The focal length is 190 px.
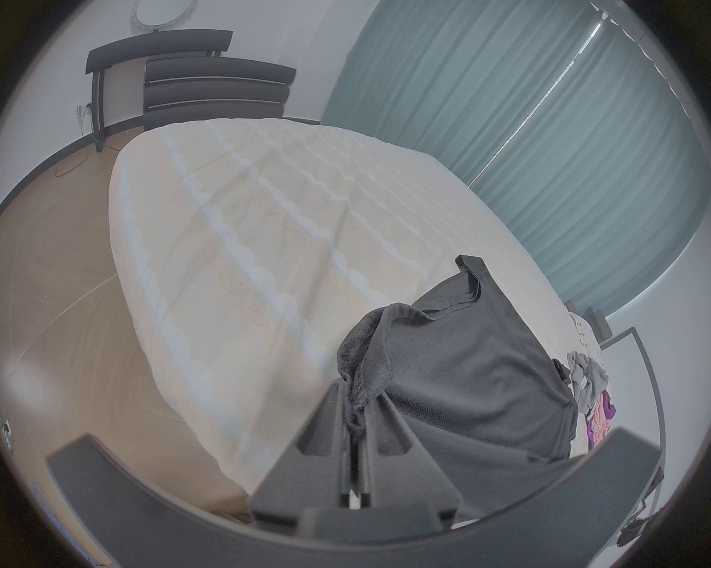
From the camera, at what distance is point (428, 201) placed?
0.419m

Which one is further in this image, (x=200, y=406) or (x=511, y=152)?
(x=511, y=152)

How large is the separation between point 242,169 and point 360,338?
0.237 metres

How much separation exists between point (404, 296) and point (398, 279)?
2.1 centimetres

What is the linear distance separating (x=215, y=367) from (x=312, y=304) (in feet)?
0.270

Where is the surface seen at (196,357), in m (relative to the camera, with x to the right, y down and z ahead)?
(-0.099, 0.046, 0.094)

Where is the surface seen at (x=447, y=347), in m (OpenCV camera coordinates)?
(0.097, 0.067, 0.184)

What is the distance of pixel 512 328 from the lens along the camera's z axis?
0.270 meters

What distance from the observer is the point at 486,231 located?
1.835ft

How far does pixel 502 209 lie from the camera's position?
3.865 ft

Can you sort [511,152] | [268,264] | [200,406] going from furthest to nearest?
[511,152] → [268,264] → [200,406]

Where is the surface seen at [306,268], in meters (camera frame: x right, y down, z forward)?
(-0.042, -0.014, 0.163)

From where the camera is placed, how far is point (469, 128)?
3.390ft

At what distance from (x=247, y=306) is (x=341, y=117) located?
226.9 centimetres

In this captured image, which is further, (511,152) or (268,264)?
(511,152)

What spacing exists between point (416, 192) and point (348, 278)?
352 millimetres

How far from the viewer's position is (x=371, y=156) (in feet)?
1.435

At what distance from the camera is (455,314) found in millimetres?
222

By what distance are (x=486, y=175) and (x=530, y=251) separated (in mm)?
682

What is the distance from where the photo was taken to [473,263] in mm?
306

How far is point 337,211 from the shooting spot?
0.228 m

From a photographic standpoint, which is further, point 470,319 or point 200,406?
point 470,319

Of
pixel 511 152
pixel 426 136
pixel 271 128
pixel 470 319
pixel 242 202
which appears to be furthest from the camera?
pixel 426 136
